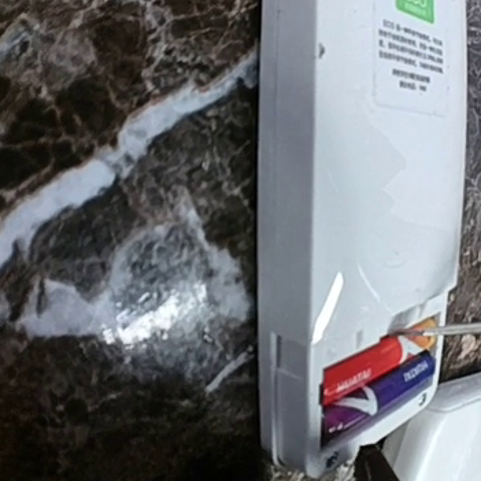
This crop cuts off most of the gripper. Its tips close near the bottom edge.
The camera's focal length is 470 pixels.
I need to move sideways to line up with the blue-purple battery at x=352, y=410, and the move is eight millimetres to the right.
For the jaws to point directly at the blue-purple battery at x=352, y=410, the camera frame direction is up.
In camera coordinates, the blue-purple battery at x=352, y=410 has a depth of ninety-two millimetres.
